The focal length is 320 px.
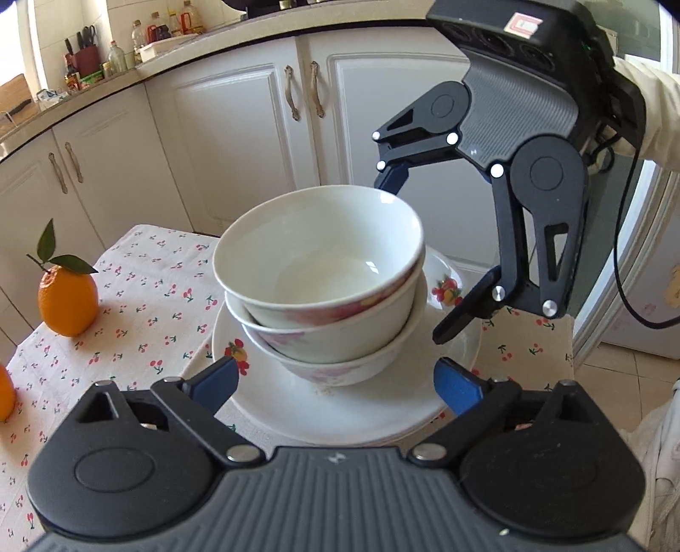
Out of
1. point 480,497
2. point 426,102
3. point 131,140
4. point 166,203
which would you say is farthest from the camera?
point 166,203

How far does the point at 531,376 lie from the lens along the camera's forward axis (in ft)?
0.655

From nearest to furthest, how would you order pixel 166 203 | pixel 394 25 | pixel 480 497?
pixel 480 497, pixel 394 25, pixel 166 203

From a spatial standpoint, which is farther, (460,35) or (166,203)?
(166,203)

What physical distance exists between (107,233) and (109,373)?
86.9 centimetres

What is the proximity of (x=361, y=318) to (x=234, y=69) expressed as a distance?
2.703 feet

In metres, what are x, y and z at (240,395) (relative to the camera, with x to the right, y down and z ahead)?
(-0.058, 0.067, 0.177)

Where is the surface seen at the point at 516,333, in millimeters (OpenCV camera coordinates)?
(149, 40, 230)

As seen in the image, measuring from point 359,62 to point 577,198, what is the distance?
2.078ft

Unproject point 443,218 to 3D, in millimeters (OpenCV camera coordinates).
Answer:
(270, -169, 757)

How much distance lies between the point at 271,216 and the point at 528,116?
0.521 feet

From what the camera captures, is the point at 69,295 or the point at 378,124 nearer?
the point at 69,295

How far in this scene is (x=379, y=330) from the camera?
14.3cm

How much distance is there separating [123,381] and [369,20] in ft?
2.266

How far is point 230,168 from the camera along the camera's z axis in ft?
3.020

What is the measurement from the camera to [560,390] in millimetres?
76

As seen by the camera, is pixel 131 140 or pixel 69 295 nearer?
pixel 69 295

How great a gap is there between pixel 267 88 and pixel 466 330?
74.9 centimetres

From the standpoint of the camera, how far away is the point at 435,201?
0.734m

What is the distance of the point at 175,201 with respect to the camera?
1102mm

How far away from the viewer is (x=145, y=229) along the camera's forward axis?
16.95 inches

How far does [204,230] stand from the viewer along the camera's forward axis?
1.213 meters

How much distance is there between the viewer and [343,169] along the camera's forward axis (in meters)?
0.776
